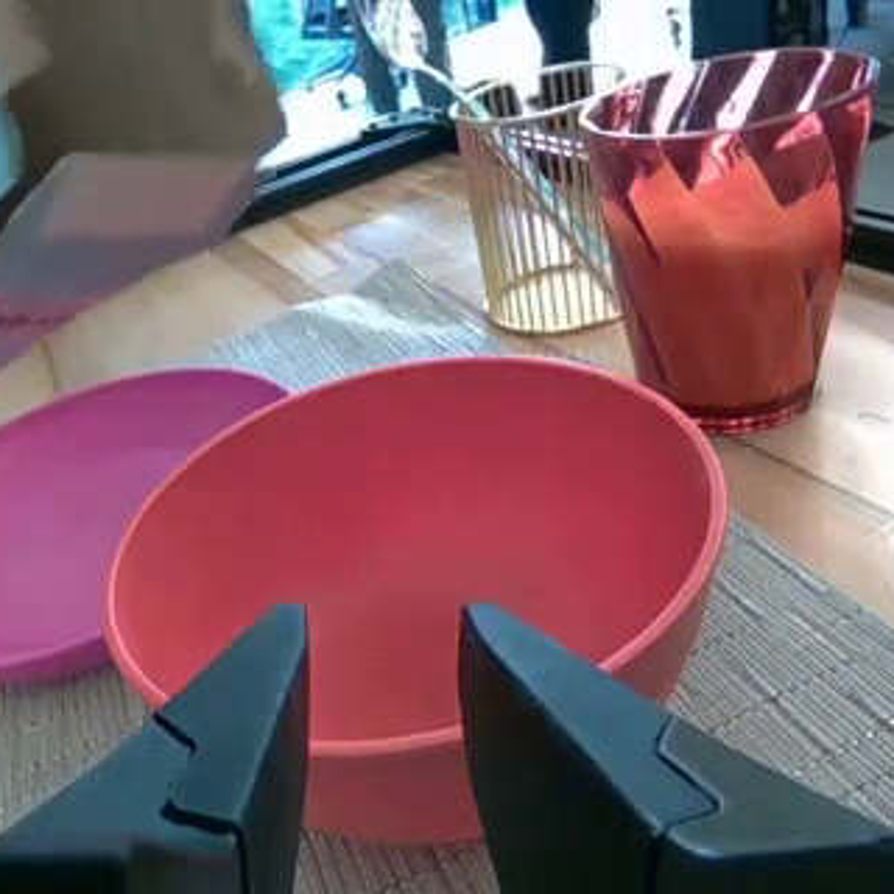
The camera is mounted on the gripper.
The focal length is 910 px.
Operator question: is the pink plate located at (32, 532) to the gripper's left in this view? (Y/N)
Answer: Y
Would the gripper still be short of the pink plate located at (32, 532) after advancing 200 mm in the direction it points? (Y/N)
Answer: Y
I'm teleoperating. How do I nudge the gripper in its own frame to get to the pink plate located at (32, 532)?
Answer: 140 mm left, 96 mm down and 276 mm forward
